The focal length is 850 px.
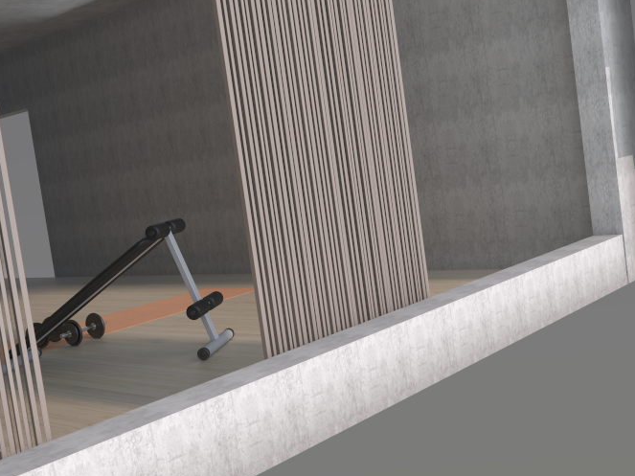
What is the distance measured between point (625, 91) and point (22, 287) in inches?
164

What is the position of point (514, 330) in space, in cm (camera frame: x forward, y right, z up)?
(421, 97, -46)

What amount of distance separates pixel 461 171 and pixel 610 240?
4.79 feet

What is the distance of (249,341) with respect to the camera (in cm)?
486

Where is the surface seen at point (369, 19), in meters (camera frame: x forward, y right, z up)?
(3.79, 0.23, 0.98)

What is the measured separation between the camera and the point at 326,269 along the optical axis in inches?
138

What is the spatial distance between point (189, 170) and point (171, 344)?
137 inches

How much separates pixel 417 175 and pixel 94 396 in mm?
3336

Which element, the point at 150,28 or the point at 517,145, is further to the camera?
the point at 150,28

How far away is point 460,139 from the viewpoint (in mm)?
6250

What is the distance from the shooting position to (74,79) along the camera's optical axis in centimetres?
934

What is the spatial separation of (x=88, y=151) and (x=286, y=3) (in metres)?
6.44

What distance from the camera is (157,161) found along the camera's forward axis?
339 inches

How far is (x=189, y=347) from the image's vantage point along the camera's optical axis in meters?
4.93

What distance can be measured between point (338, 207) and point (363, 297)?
1.34 ft

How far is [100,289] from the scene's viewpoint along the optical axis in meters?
4.85

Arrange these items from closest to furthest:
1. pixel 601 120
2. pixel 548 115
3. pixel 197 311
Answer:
pixel 197 311, pixel 601 120, pixel 548 115

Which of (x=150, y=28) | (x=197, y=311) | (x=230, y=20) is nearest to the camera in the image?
(x=230, y=20)

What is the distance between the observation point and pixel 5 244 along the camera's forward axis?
8.05 feet

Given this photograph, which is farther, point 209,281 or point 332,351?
point 209,281

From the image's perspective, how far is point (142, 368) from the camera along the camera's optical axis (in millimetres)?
4540

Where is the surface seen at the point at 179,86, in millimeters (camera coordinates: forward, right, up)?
(8201, -1338, 1468)

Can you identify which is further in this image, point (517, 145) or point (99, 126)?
point (99, 126)
